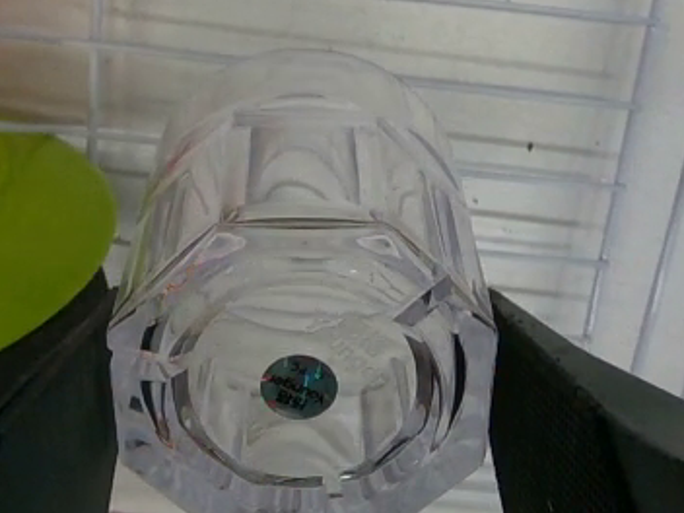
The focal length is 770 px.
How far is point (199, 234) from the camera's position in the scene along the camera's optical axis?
118 mm

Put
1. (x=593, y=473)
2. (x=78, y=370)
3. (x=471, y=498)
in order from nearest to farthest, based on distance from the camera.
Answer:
(x=593, y=473) → (x=78, y=370) → (x=471, y=498)

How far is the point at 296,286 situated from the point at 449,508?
0.264 m

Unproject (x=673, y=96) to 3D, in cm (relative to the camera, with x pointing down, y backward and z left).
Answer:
(-6.1, -28.8, -12.4)

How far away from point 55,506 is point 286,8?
0.687ft

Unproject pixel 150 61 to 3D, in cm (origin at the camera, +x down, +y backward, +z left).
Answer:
(-7.2, -27.6, 7.1)

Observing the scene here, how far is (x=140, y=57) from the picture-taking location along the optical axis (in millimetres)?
275

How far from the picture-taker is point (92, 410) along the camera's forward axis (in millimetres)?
117

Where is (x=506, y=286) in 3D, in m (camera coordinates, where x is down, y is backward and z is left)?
(0.012, -0.313, -0.066)

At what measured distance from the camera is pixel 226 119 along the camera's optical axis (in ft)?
0.469

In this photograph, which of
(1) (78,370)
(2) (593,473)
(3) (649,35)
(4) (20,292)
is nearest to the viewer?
(2) (593,473)

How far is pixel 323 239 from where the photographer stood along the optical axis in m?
0.114

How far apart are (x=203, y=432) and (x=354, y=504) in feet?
0.094

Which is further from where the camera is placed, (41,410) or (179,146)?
(179,146)

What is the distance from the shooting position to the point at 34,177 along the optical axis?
0.224 m

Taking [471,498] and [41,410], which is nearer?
[41,410]

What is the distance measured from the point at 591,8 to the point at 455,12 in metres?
0.049

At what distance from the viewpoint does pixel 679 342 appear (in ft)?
1.069

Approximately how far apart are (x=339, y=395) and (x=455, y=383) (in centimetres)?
1.9

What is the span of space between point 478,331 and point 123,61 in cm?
20.1

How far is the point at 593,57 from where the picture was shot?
281 mm

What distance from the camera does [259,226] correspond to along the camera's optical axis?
0.373ft

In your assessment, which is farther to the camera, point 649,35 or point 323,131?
point 649,35
